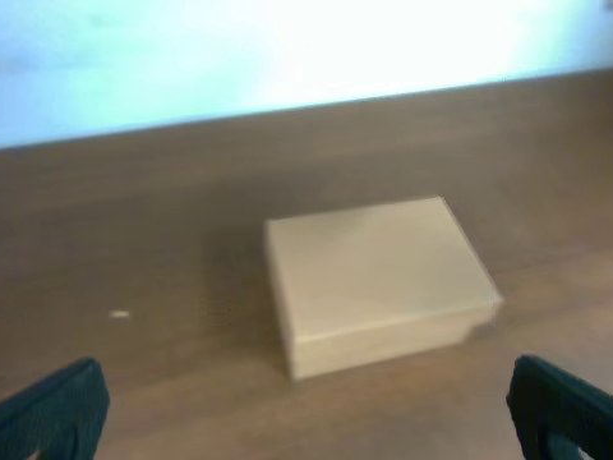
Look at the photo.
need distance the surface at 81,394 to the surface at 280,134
620 millimeters
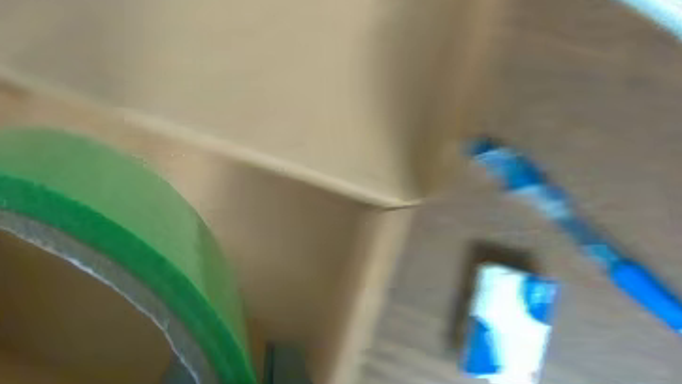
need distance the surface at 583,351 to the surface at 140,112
236 millimeters
